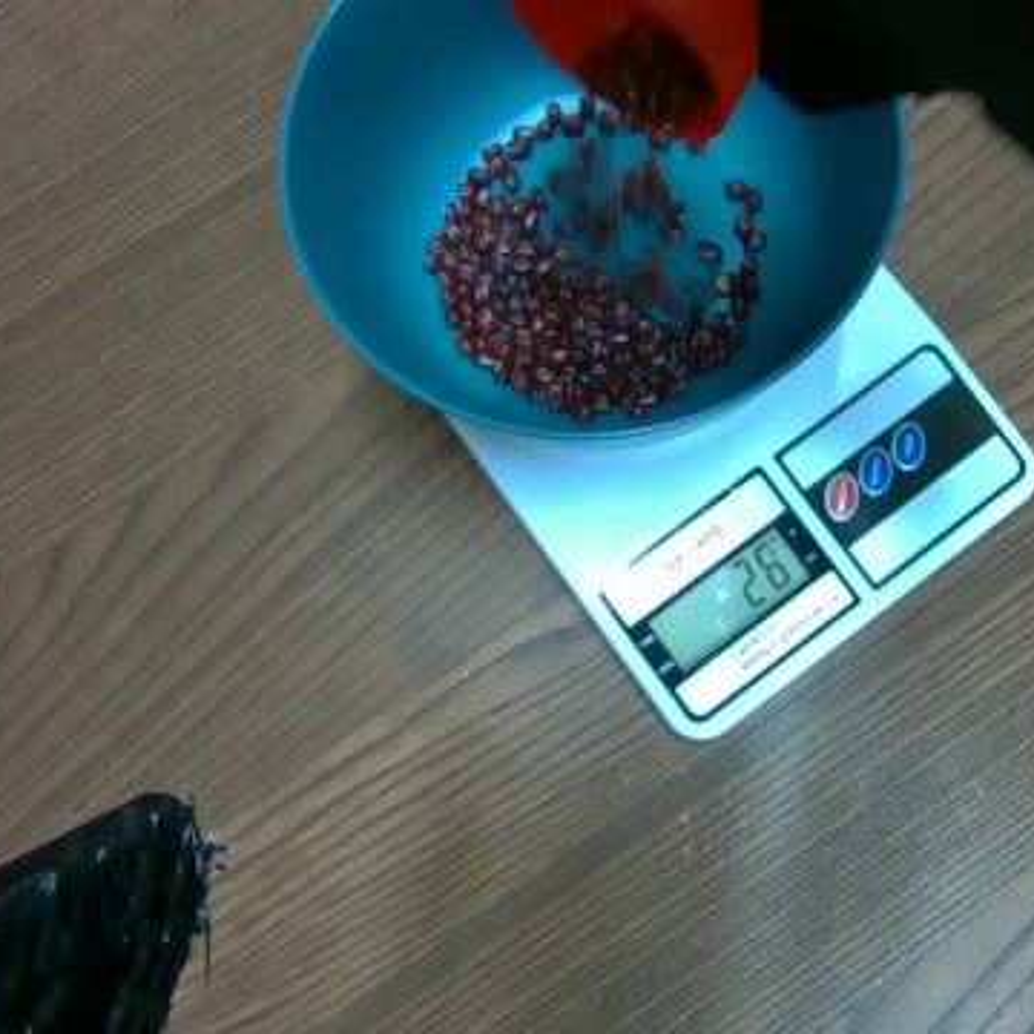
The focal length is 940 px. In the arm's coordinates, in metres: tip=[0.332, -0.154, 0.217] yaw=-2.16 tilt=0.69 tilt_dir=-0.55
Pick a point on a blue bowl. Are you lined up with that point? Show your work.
Blue bowl: pixel (380, 173)
Spot straight below the gripper: (673, 772)
Offset right in the image ≈ -0.090 m
Offset up in the image ≈ 0.180 m
Image right, in the arm's axes = (cos(yaw), sin(yaw)) = (cos(-2.16), sin(-2.16)) = (-0.556, -0.831)
Image up, in the arm's axes = (-sin(yaw), cos(yaw)) = (0.831, -0.556)
Move = offset right · image right + offset up · image up = -0.090 · (-0.556, -0.831) + 0.180 · (0.831, -0.556) = (0.200, -0.025) m
New position = tip + move = (0.332, -0.154) + (0.200, -0.025) = (0.532, -0.179) m
Distance to move = √(0.200² + (-0.025)²) = 0.202 m
Lined up (within 0.02 m)? 0.202 ≥ 0.02, so no
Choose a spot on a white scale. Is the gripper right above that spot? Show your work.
White scale: pixel (725, 587)
Spot straight below the gripper: (673, 772)
Offset right in the image ≈ 0.017 m
Offset up in the image ≈ 0.059 m
Image right, in the arm's axes = (cos(yaw), sin(yaw)) = (cos(-2.16), sin(-2.16)) = (-0.556, -0.831)
Image up, in the arm's axes = (-sin(yaw), cos(yaw)) = (0.831, -0.556)
Move = offset right · image right + offset up · image up = 0.017 · (-0.556, -0.831) + 0.059 · (0.831, -0.556) = (0.040, -0.047) m
New position = tip + move = (0.332, -0.154) + (0.040, -0.047) = (0.372, -0.201) m
Distance to move = √(0.040² + (-0.047)²) = 0.062 m
Lined up (within 0.02 m)? 0.062 ≥ 0.02, so no
